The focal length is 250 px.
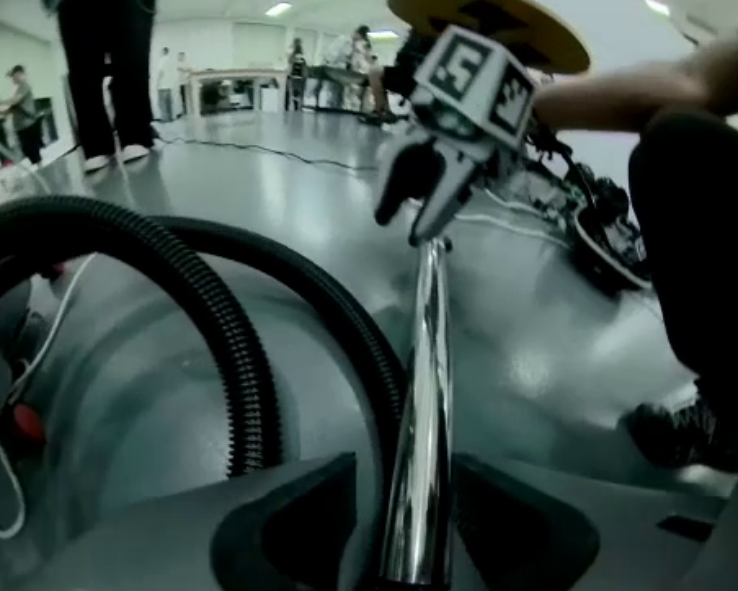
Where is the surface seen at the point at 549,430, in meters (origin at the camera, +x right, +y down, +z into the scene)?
(0.202, 0.148, 0.207)

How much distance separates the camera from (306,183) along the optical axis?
62.9 centimetres

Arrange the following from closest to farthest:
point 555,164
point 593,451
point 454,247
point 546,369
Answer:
point 593,451, point 546,369, point 454,247, point 555,164

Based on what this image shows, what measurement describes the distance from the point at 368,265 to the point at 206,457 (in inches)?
12.41

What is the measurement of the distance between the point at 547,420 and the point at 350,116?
340.5cm

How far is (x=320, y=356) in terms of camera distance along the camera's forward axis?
0.827ft

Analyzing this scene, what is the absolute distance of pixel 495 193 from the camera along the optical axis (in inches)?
38.36

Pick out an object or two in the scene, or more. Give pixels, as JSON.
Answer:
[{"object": "tube", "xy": [420, 413]}]

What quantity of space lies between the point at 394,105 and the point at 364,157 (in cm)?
186.3

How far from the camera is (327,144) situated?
42.81 inches

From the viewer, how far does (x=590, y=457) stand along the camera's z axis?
0.179 metres

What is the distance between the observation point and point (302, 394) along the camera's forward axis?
218mm

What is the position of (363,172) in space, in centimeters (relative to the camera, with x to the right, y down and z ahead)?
(-2.5, -40.3, 79.1)

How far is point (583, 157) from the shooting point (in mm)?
2273

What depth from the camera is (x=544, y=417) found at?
0.722 feet

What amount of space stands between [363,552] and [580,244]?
0.814 metres

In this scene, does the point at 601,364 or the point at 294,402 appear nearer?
the point at 294,402

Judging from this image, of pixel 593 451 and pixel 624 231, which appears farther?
pixel 624 231
